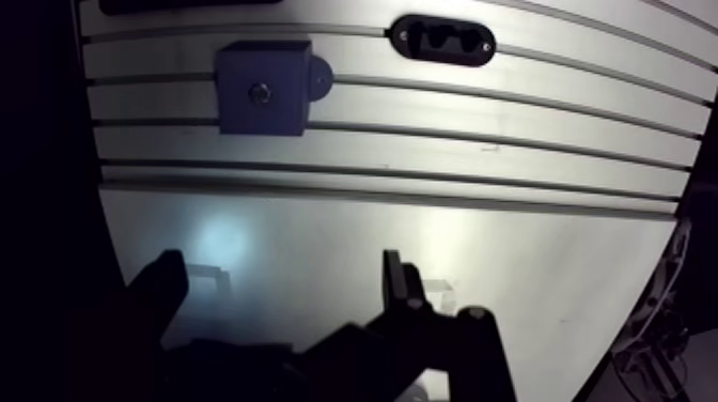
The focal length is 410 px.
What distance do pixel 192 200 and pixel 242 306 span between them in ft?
0.553

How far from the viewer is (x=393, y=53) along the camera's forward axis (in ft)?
1.241

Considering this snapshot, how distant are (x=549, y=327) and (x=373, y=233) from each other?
333mm

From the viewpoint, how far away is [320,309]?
0.538 meters

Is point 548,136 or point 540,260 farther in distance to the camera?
point 540,260

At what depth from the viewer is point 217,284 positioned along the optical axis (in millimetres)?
510

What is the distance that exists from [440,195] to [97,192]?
419mm

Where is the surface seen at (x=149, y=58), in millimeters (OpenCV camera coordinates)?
(-217, -162, 370)

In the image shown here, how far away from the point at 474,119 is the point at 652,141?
257mm

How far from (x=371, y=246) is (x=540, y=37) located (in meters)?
0.304

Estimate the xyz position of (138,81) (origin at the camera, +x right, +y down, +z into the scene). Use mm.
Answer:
(-236, -142, 386)

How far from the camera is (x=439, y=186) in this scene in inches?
17.95

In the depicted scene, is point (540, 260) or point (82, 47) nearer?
point (82, 47)

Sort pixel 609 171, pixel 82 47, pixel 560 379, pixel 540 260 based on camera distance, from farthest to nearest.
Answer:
pixel 560 379
pixel 540 260
pixel 609 171
pixel 82 47

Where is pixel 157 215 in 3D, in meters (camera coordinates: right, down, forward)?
(-0.238, 0.004, 0.454)

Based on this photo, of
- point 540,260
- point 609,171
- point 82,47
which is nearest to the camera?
point 82,47

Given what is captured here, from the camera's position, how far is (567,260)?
0.498m

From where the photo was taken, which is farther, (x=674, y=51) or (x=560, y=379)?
(x=560, y=379)

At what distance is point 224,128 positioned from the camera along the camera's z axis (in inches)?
13.46

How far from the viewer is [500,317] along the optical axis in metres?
0.549

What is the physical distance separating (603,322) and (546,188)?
0.297 m

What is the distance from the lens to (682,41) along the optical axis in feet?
1.141

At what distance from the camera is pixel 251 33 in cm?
36.5
